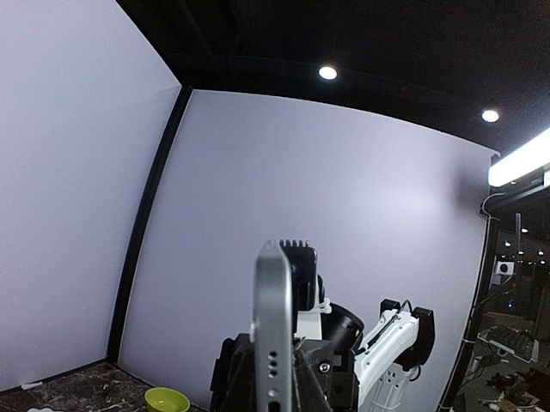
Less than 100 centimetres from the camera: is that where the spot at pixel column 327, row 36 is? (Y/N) N
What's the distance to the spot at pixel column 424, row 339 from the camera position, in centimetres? About 40.0 centimetres
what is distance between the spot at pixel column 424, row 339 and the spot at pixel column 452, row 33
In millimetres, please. About 2262 millimetres
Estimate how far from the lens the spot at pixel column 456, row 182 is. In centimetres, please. About 71.2 centimetres
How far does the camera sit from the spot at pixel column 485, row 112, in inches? About 77.2 inches
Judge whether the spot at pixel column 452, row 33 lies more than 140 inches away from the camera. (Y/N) N
